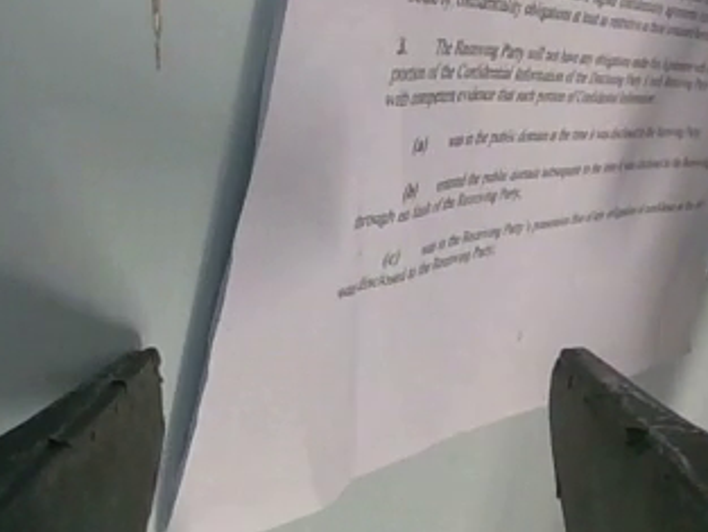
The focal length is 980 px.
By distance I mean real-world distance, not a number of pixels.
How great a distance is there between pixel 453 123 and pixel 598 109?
5.5 cm

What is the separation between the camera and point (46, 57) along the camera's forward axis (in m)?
0.114

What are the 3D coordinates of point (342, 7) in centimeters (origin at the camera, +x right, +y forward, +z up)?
(-0.2, 14.7, 3.9)

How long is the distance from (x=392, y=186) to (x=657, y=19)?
8.8cm

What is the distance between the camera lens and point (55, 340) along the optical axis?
13.5 cm

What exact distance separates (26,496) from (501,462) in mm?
190

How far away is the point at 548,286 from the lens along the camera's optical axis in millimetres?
240

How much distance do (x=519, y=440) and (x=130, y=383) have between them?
6.28 inches

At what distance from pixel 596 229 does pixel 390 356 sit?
0.247 feet

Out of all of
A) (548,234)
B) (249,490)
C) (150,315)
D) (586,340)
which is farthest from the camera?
(586,340)

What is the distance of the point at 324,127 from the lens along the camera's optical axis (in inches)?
6.13

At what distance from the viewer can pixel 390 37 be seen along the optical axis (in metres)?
0.158

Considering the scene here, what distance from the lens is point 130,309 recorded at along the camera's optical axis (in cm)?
14.2

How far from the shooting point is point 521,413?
26.0 cm

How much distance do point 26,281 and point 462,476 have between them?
0.151 metres

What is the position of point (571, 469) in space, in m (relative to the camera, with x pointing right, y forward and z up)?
(0.029, 0.132, -0.027)

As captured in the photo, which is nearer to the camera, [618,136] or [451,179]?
[451,179]

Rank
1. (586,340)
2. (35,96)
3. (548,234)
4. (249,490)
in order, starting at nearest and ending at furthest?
(35,96) → (249,490) → (548,234) → (586,340)

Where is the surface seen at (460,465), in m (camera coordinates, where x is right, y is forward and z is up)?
(0.027, 0.246, -0.050)

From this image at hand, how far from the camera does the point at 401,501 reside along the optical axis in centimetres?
23.1

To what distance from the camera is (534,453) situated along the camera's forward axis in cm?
28.0

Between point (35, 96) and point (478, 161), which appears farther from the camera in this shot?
point (478, 161)
